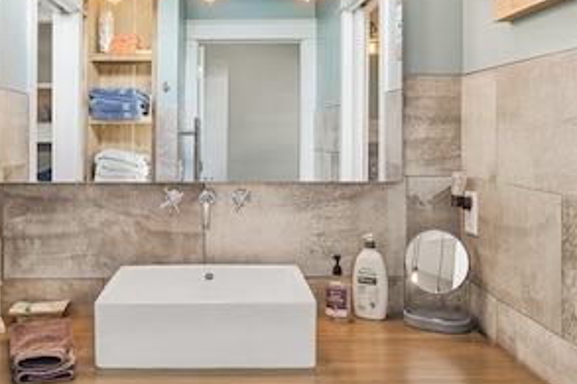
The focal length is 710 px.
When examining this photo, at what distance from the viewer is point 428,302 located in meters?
2.06

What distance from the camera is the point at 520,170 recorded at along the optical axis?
1.66 m

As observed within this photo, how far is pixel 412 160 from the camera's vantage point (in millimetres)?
2074

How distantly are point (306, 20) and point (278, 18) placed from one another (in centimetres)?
8

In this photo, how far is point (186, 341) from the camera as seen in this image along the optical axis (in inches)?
60.2

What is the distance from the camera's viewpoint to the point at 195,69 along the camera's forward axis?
6.55ft

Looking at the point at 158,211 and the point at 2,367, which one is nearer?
the point at 2,367

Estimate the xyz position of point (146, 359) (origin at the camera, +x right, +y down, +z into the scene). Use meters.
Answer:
(-0.31, 0.36, 1.52)

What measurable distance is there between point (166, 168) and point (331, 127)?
490 mm

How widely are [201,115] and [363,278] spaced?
0.64 metres

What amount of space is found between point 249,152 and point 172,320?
2.14 ft

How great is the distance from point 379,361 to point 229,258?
577mm

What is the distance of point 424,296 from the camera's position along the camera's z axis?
206 cm

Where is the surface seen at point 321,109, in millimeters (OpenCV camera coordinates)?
(94, -241, 2056)

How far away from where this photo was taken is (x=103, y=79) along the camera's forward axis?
196 cm

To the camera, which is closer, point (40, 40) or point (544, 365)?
point (544, 365)

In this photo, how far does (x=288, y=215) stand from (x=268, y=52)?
1.56 feet

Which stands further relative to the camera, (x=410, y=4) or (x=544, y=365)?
(x=410, y=4)

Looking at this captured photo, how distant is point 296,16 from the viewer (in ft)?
6.61

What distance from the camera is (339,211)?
2.07 meters

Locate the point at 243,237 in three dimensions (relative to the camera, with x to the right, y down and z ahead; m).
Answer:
(-0.13, 0.13, 2.05)
